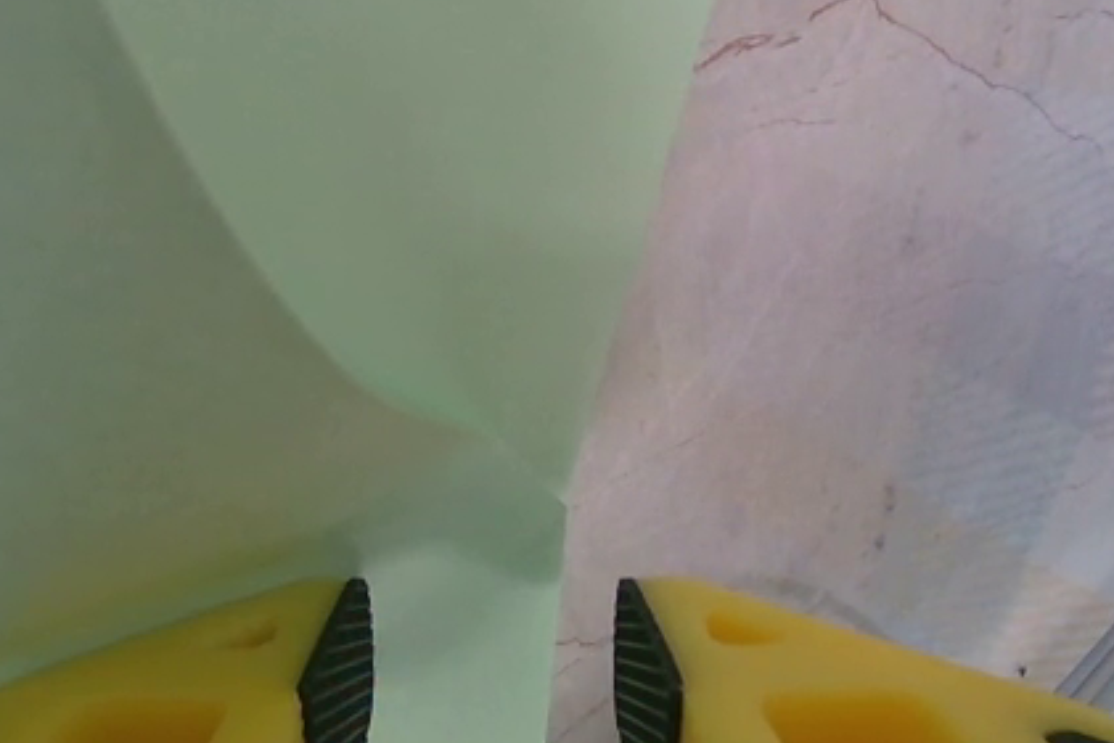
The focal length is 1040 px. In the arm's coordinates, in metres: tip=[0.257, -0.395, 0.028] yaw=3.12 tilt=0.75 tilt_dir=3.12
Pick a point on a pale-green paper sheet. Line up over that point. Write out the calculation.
Pale-green paper sheet: pixel (244, 80)
Where the gripper would land: (422, 575)
Error right in the image ≈ -0.013 m
Error up in the image ≈ 0.052 m
Image right, in the arm's axes = (cos(yaw), sin(yaw)) = (cos(3.12), sin(3.12)) = (-1.000, 0.022)
Image up, in the arm's axes = (-sin(yaw), cos(yaw)) = (-0.022, -1.000)
Move = error right × image right + error up × image up = -0.013 × (-1.000, 0.022) + 0.052 × (-0.022, -1.000) = (0.012, -0.052) m
Target = tip + move = (0.257, -0.395) + (0.012, -0.052) = (0.269, -0.447) m
Distance to move = √(0.012² + (-0.052)²) = 0.053 m
Lined up before moving (within 0.02 m)? 0.053 ≥ 0.02, so no
